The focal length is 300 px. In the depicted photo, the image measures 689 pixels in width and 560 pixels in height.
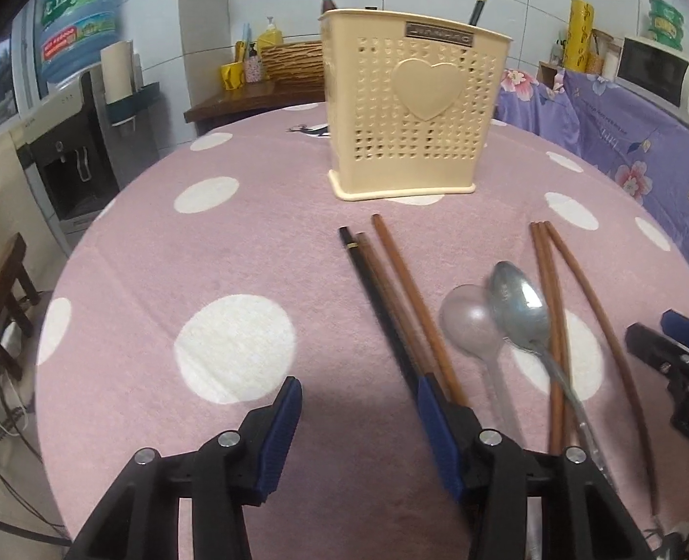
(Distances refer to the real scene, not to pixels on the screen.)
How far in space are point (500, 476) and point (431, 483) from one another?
0.192 ft

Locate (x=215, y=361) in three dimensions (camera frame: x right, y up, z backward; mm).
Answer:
(-68, -41, -141)

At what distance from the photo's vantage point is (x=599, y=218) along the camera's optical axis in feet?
0.805

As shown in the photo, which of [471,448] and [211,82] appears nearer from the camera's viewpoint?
[471,448]

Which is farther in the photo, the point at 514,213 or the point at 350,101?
the point at 514,213

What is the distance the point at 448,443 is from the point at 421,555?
0.061 meters

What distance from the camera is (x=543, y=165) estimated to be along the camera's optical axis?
0.334 metres

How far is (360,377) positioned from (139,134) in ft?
3.194

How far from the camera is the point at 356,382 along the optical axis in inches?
5.22

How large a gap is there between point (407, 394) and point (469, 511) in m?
0.062

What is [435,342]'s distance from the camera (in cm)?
14.2

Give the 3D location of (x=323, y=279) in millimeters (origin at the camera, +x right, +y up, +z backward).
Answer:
(-13, 0, -180)

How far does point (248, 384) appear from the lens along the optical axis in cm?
13.2

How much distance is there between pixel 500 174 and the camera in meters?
0.293

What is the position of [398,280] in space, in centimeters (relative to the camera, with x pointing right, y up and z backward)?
(3.2, 0.0, -17.7)

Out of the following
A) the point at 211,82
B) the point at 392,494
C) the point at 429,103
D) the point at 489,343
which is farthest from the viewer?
the point at 211,82

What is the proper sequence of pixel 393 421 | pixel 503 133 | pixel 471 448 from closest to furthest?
pixel 471 448 → pixel 393 421 → pixel 503 133

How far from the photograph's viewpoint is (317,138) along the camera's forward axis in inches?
14.12

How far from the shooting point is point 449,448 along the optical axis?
0.066 metres

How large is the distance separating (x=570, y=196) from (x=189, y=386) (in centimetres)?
40.7

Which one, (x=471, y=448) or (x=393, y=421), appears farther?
(x=393, y=421)

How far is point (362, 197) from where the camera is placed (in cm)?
24.0

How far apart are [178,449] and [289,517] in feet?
0.199
